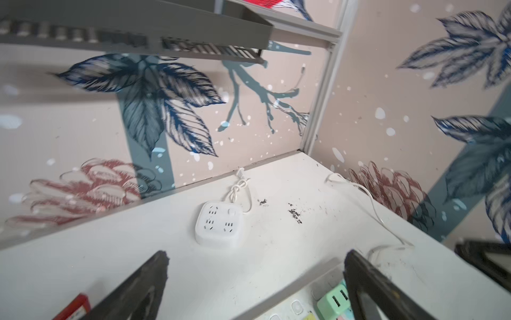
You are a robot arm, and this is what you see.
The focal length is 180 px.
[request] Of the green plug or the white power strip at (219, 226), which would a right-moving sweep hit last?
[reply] the green plug
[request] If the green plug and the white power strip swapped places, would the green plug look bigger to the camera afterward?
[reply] no
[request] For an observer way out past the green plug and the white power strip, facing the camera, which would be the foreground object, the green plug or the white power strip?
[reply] the white power strip
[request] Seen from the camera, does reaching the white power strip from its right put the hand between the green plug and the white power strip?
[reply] yes
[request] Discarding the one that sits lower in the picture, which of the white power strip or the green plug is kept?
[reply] the white power strip
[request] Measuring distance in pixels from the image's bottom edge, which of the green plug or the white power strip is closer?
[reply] the green plug
